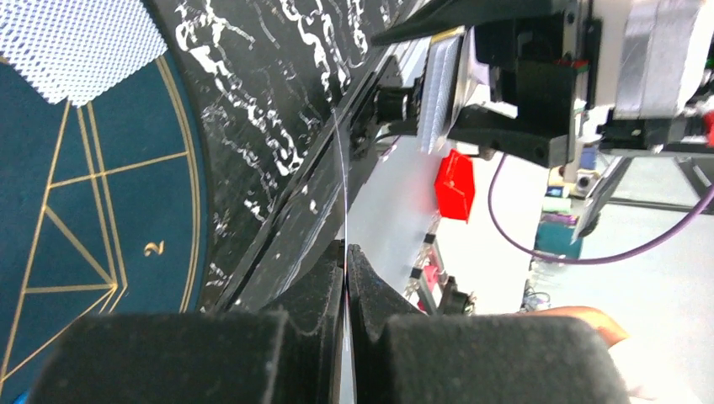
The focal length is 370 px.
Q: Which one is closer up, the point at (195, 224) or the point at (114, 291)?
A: The point at (114, 291)
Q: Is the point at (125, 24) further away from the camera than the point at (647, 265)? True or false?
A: False
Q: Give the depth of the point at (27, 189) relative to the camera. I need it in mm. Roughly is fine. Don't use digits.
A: Two hundred thirty-six millimetres
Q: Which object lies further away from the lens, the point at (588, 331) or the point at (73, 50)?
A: The point at (73, 50)
